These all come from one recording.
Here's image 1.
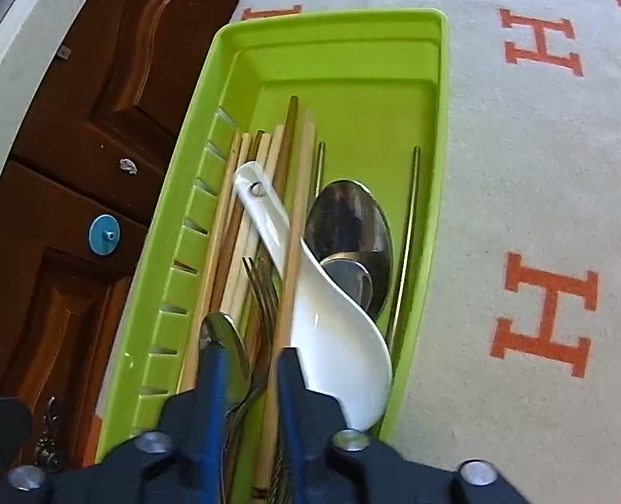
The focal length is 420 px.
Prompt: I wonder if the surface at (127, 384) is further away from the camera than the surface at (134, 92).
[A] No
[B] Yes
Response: [A]

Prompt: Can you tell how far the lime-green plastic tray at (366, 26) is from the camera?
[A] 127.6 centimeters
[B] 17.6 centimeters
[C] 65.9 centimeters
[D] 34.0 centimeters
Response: [B]

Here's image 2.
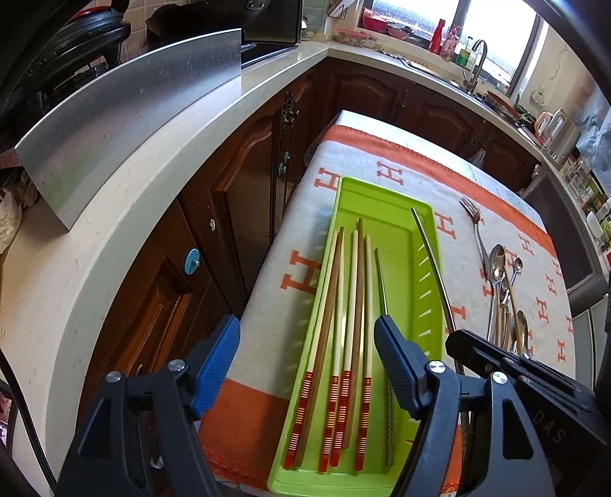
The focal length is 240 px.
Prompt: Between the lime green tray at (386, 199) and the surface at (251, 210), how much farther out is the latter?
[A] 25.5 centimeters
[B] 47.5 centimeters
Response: [A]

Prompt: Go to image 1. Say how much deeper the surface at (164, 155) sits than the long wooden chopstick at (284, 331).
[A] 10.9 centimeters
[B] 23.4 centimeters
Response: [B]

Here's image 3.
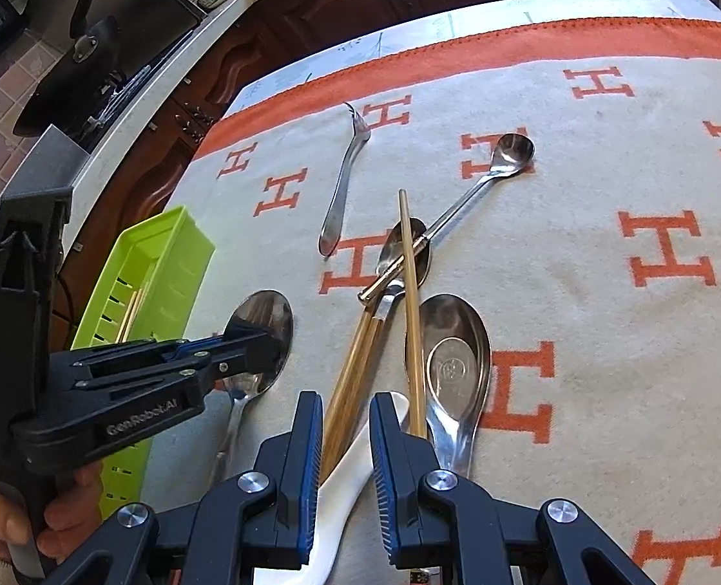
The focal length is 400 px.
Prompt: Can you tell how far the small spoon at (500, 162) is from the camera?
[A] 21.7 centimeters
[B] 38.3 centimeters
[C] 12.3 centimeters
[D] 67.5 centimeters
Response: [A]

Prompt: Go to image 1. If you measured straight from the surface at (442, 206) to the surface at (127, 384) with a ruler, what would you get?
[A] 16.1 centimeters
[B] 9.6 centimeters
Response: [A]

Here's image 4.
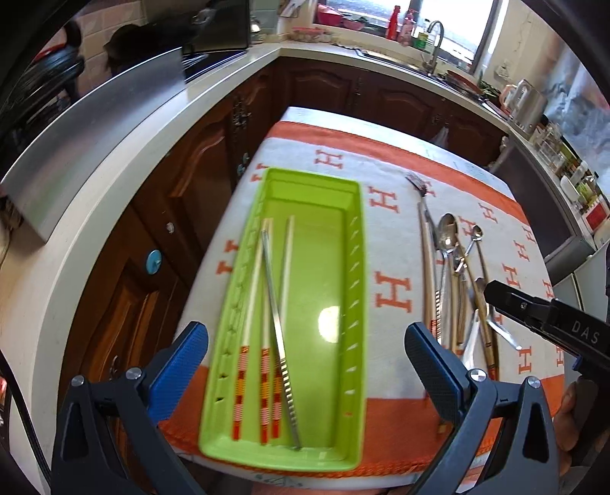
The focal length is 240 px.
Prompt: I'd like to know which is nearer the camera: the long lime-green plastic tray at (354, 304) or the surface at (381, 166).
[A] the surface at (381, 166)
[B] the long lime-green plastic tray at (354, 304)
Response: [B]

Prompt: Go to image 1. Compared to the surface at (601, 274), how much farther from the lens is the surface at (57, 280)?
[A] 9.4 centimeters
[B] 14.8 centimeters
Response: [B]

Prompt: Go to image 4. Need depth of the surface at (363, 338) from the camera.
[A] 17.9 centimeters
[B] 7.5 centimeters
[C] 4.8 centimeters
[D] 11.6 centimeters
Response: [A]

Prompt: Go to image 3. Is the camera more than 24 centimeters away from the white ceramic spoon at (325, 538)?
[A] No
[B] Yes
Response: [A]

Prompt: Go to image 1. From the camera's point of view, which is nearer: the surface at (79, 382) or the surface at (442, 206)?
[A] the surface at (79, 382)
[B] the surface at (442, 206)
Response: [B]

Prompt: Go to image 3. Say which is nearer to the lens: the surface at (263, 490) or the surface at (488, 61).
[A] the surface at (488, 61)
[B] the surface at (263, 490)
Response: [B]

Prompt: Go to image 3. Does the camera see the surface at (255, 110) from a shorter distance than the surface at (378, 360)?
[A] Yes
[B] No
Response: [B]

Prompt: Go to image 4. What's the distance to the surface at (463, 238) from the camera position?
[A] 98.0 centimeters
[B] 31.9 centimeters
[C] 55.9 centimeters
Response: [B]

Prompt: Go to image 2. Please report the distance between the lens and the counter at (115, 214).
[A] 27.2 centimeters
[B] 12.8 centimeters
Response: [B]

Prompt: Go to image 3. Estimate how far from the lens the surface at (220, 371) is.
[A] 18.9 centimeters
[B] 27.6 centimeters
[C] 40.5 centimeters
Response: [A]

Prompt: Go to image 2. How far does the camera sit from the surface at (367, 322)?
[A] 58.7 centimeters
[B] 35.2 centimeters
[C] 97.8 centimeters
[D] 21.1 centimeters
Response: [D]

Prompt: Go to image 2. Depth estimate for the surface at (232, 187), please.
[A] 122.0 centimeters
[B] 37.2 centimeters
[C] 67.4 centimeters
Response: [B]

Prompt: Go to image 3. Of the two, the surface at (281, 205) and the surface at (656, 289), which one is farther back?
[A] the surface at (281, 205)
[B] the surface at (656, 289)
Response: [A]

